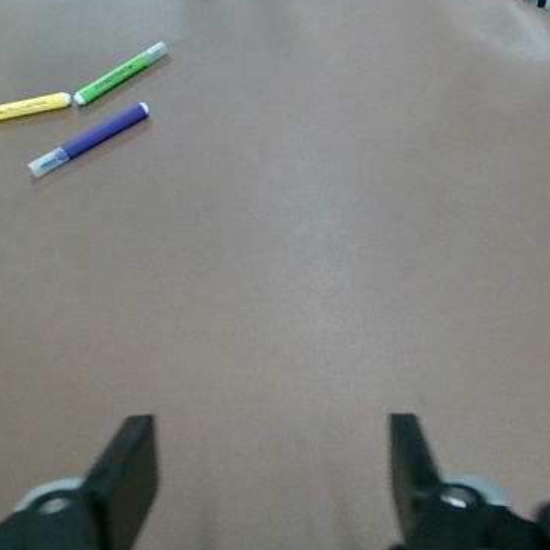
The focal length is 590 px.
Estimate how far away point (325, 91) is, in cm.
60.2
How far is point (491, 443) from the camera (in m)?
0.32
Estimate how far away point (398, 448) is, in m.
0.14
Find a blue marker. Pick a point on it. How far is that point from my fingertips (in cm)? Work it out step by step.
Where the fingertips would meet: at (271, 437), depth ≈ 16.4 cm
Blue marker: at (133, 115), depth ≈ 59.7 cm
Forward = object depth - fingertip depth = 59.7 - 16.4 = 43.3 cm
Right of the fingertips ≈ -17.0 cm
Down from the fingertips ≈ -17.1 cm
Straight-line distance = √(forward² + right² + down²) = √(43.3² + (-17.0)² + (-17.1)²) = 49.6 cm
